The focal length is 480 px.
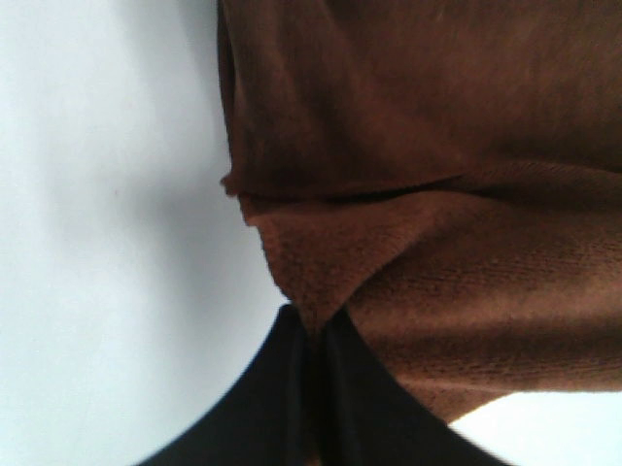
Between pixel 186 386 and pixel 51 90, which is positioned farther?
pixel 186 386

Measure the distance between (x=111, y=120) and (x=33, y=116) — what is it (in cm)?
2.5

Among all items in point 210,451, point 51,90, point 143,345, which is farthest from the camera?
point 143,345

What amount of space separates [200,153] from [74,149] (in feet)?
0.144

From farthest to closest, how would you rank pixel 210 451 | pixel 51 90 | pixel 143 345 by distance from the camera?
pixel 143 345
pixel 51 90
pixel 210 451

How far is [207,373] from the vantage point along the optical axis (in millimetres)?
205

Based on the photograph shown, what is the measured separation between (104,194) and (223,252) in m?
0.049

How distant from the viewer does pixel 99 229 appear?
18.2 cm

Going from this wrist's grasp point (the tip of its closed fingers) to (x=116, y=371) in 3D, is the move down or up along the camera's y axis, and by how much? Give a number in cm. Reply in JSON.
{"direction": "down", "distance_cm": 3.3}

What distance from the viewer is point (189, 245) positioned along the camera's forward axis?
0.190 metres

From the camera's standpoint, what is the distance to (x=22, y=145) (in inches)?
6.68

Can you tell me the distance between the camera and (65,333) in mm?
189

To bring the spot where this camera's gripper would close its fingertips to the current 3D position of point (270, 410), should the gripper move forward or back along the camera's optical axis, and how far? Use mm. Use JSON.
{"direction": "back", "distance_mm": 47}

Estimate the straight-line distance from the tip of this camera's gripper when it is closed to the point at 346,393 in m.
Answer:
0.043

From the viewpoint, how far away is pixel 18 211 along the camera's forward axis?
175 millimetres

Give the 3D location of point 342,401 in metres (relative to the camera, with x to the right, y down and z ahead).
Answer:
(0.005, 0.030, 0.076)

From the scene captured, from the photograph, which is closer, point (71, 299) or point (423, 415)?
point (423, 415)

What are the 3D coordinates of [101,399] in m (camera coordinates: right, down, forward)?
(-0.085, 0.077, 0.199)

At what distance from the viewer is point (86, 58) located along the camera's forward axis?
0.545ft

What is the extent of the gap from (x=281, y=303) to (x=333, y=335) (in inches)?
4.24

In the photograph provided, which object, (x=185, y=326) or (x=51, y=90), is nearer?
(x=51, y=90)

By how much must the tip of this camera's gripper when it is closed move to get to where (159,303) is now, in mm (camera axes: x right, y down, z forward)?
(-60, 5, 73)

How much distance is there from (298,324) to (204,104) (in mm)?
105

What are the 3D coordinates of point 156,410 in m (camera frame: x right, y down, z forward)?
(-0.064, 0.084, 0.205)

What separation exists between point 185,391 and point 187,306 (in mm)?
39

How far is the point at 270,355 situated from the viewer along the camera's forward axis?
91 millimetres

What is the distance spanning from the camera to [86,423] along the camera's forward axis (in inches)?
7.87
